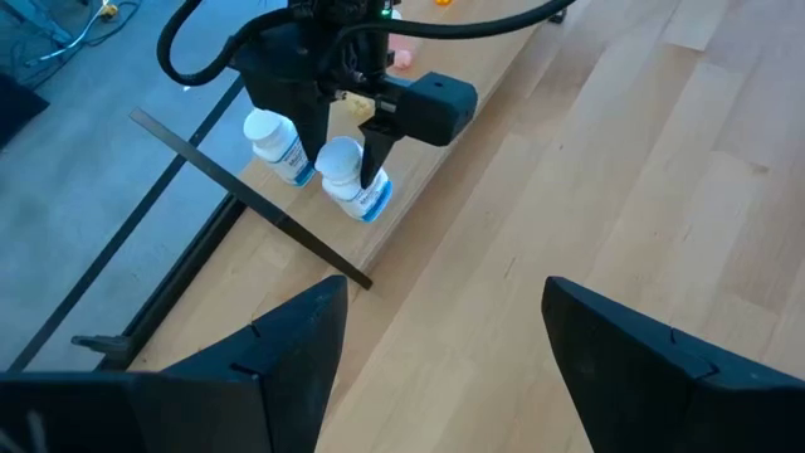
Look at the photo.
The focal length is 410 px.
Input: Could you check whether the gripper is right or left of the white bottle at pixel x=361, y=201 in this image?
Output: Right.
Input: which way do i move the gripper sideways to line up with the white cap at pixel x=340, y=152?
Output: Left.
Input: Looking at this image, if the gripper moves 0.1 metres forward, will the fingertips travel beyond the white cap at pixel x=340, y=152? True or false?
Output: False.
